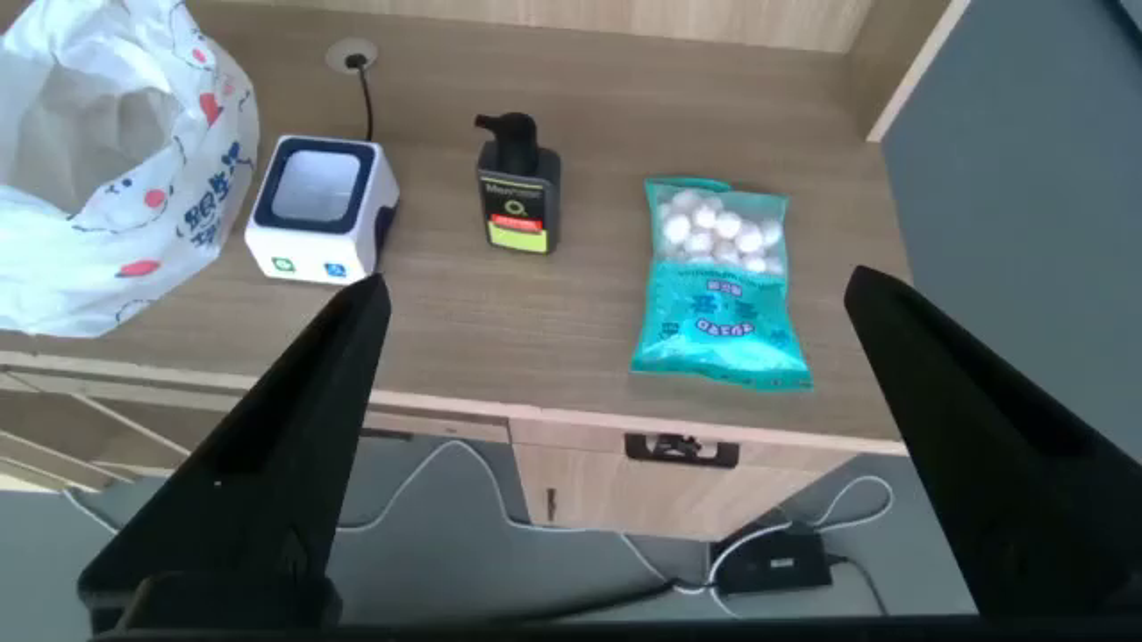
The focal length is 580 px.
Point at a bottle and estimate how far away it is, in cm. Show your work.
Pixel: (518, 166)
Endpoints: (479, 184), (559, 181)
Span in pixels = sqrt((559 - 479)^2 + (184 - 181)^2) = 80 px
Physical span: about 6.4 cm
Depth = focal length * physical span / span in pixels = 580 * 6.4 / 80 = 46.4 cm
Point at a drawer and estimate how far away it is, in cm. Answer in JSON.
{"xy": [596, 487], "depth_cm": 78.2}
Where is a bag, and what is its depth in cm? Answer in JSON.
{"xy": [719, 336], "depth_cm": 46.2}
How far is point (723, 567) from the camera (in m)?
1.115
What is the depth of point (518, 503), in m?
1.128
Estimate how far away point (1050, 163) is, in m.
1.644
